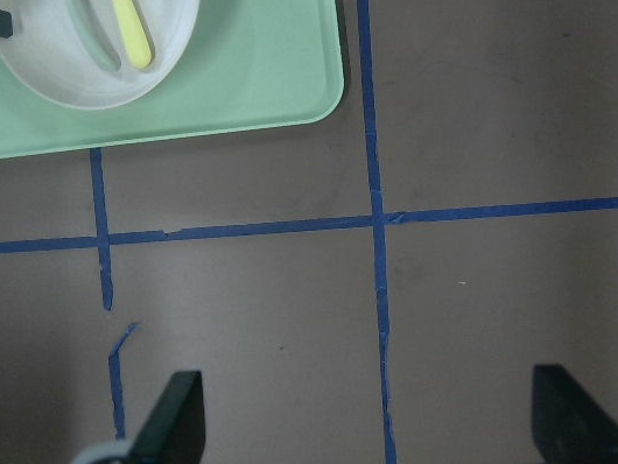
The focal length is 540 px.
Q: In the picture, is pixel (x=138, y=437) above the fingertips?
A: no
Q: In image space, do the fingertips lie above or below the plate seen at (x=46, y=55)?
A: below
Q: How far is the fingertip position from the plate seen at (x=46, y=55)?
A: approx. 43.4 cm
